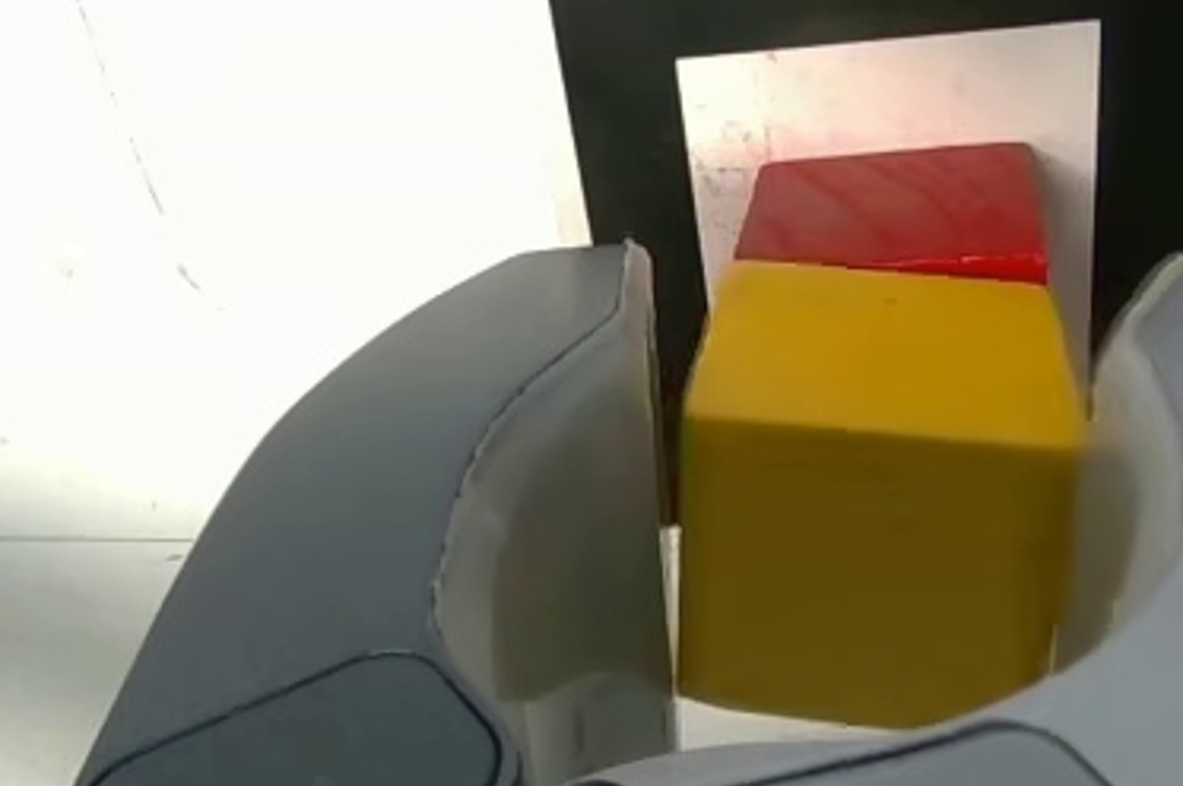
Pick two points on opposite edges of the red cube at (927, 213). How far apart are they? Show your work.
True size ≈ 4.1 cm
Endpoints: (746, 213), (1045, 213)
Size in pixels = 1045 − 746 = 299 px
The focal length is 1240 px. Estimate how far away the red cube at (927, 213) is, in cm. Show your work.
Distance = focal length × true size ÷ size in pixels = 1240 × 4.1 ÷ 299 = 17.0 cm
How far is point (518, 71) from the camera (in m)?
0.195
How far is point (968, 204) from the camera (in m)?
0.170
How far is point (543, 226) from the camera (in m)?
0.208
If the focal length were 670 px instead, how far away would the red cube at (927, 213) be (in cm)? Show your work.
Distance = focal length × true size ÷ size in pixels = 670 × 4.1 ÷ 299 = 9.2 cm
